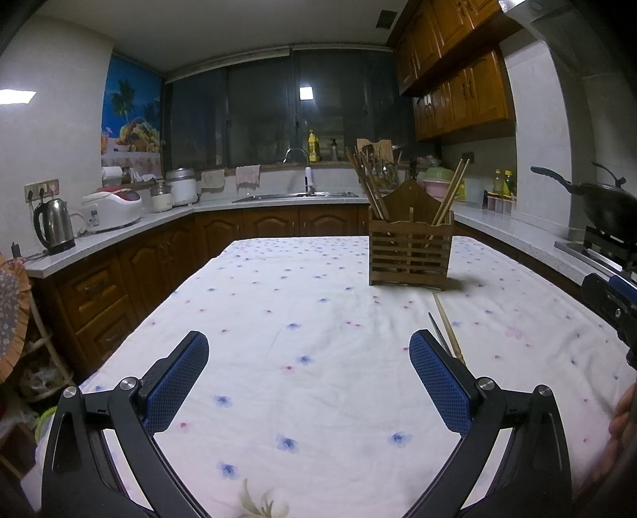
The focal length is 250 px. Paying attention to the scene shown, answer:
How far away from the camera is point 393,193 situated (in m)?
0.42

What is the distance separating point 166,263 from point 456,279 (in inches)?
52.53

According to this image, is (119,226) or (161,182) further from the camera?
(161,182)

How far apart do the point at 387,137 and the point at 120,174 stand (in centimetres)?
215.6

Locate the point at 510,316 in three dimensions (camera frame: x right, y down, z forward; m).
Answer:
(0.310, 0.084, 0.270)

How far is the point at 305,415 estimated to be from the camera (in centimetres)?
18.0

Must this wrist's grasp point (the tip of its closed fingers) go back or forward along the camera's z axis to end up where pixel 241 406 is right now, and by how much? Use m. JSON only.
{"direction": "forward", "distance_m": 0.058}

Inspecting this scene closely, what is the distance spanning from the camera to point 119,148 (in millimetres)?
1356

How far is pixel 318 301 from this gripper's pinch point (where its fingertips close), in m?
0.24

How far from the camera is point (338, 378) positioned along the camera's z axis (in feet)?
0.73

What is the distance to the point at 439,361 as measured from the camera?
7.8 centimetres

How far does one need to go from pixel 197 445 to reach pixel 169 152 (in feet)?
8.48

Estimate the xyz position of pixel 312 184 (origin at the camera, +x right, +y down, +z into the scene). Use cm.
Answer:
(4.2, -57.9, 178.6)

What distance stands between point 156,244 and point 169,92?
6.186 ft

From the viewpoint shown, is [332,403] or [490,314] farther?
[490,314]

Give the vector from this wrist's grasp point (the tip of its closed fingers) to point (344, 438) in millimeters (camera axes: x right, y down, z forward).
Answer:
(30, 104, 24)

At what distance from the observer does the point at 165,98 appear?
1.79 meters

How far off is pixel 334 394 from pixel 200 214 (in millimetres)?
1530

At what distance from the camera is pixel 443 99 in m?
1.17

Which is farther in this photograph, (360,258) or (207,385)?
(360,258)

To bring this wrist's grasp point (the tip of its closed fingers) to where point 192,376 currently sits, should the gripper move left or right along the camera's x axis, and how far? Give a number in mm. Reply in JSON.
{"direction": "left", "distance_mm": 47}

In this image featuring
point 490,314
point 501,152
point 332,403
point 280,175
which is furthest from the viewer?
point 280,175

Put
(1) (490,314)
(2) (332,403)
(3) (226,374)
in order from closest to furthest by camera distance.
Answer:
(2) (332,403), (3) (226,374), (1) (490,314)

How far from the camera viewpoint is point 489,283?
0.38m

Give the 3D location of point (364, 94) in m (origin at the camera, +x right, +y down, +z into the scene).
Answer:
(0.510, -1.488, 1.773)

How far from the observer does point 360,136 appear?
74.03 inches

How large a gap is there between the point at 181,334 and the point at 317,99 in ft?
7.16
